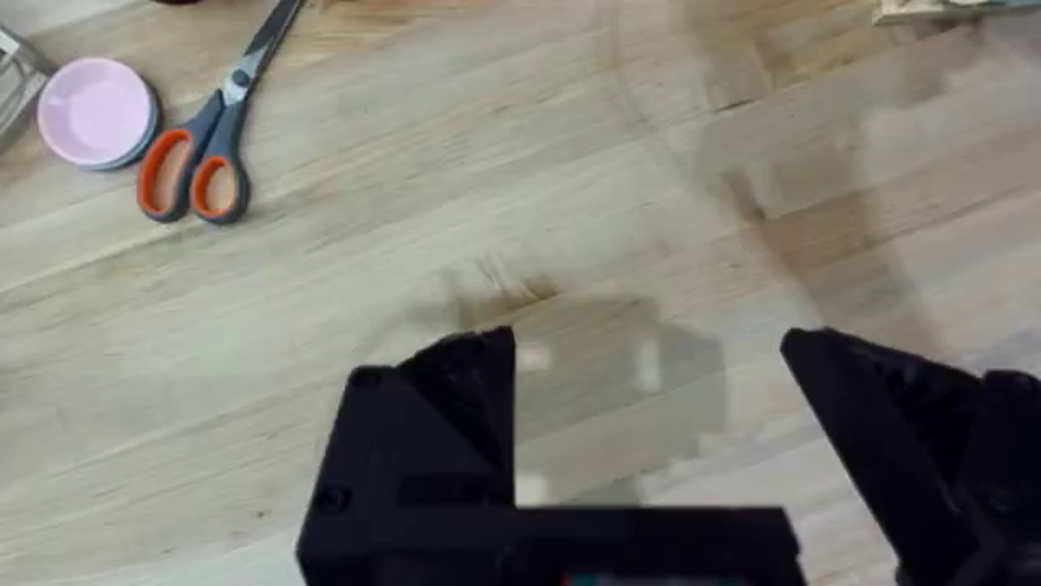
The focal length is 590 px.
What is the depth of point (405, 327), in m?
0.429
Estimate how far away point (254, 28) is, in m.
0.451
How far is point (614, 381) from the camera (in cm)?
42.6
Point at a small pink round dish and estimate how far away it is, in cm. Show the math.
Pixel: (98, 111)
Opposite edges: (49, 82), (147, 145)
Apparent size = sqrt((147 - 49)^2 + (145 - 82)^2) = 117 px
Actual size ≈ 8.6 cm
Distance = focal length * actual size / apparent size = 590 * 8.6 / 117 = 43.4 cm
